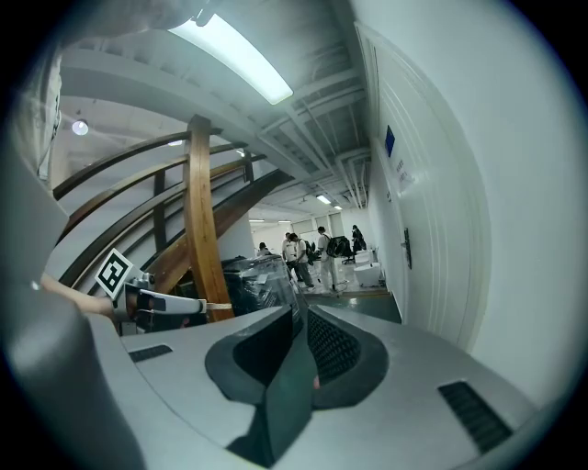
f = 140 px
Can you tell how far the point at (406, 215) is from the camera (m)?
Depth: 0.90 m.
depth check: the point at (417, 240) vs the point at (373, 292), which is farther
The point at (373, 292) is further.
Camera distance of the point at (254, 295) (m)?
I'd say 1.26 m.
Check if the point at (281, 123) is closer to camera than the point at (321, 237).
Yes.
the depth at the point at (257, 127) (m)?
It's 1.31 m away.
